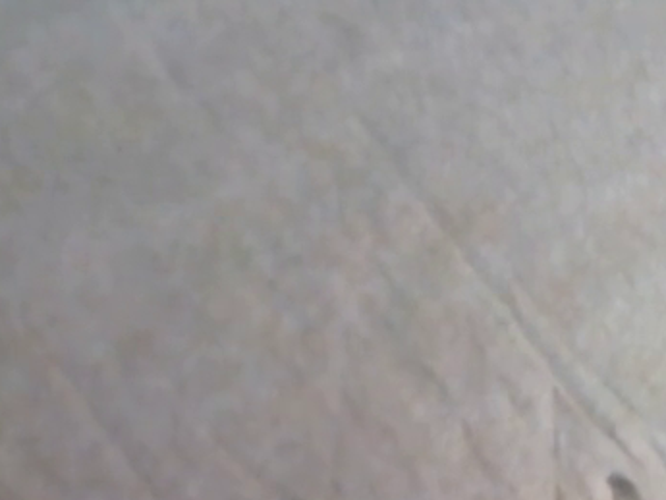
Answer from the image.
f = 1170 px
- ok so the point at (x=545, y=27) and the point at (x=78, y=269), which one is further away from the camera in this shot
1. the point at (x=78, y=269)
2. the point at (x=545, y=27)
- 2.
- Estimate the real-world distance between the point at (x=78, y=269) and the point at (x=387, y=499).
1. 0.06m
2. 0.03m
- 2.
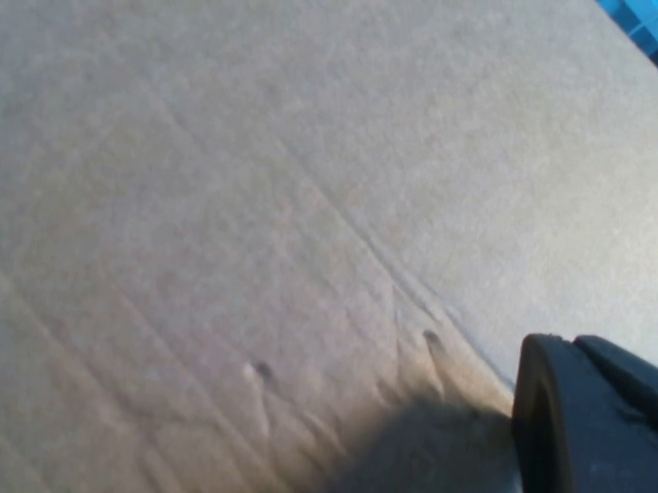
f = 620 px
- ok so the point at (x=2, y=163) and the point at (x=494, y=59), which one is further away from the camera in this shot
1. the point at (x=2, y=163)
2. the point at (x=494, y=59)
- 2.
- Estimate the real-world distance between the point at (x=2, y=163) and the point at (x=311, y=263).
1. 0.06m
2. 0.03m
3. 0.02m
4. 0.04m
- 1.
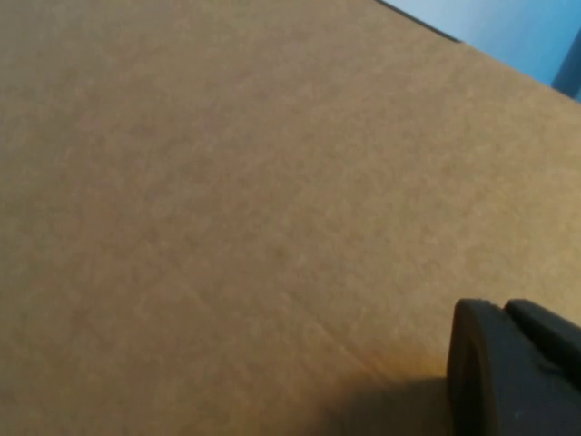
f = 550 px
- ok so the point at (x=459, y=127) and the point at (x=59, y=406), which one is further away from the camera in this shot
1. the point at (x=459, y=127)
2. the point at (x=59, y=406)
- 1.
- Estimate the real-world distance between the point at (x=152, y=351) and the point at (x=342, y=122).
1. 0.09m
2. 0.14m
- 1.
